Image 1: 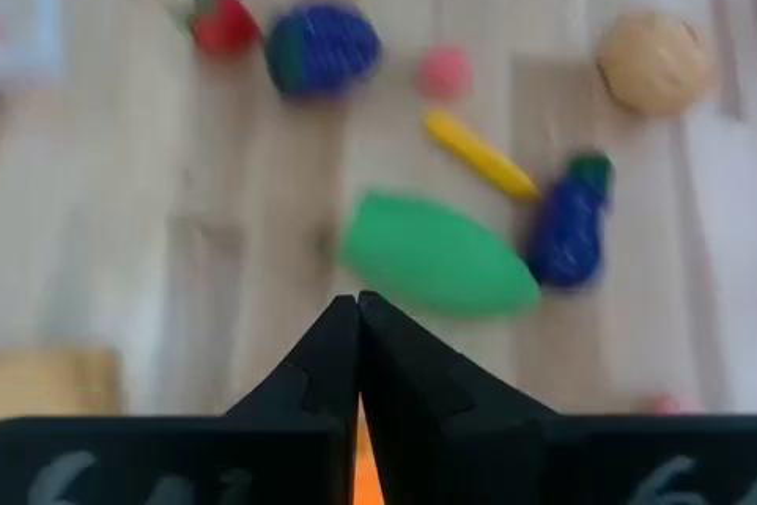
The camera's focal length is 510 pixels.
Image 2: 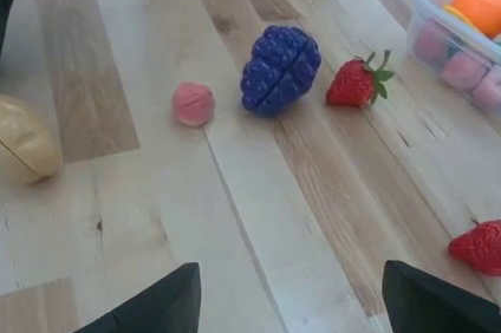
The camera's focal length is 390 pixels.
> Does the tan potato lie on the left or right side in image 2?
Left
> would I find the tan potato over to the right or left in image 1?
Right
